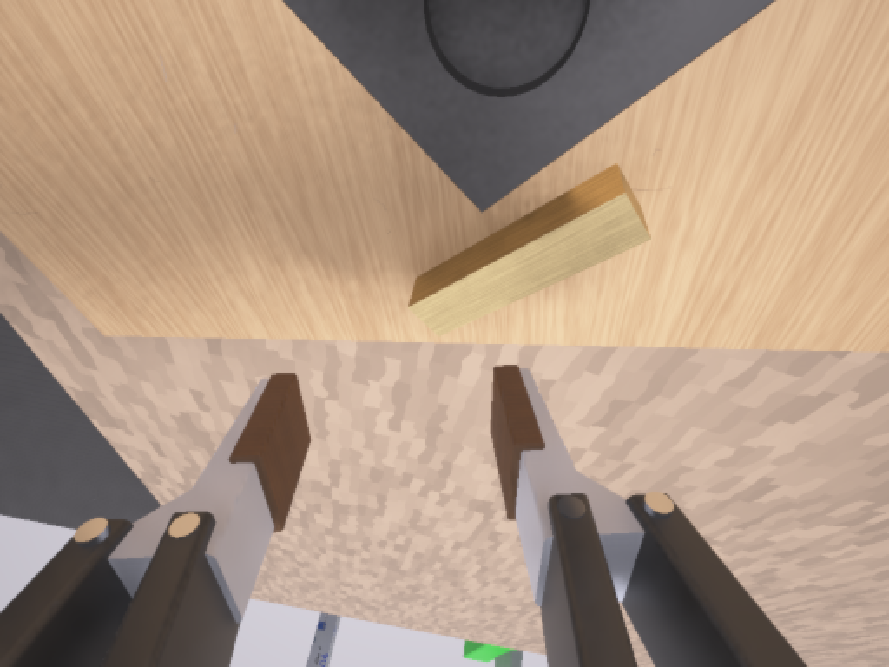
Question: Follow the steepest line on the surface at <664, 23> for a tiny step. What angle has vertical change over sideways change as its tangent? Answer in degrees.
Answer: 0

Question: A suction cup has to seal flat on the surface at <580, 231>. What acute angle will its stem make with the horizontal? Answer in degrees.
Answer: 90

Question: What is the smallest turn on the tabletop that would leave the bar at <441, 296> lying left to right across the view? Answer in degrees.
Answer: 39

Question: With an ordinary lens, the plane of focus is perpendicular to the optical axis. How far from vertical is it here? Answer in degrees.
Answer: 42

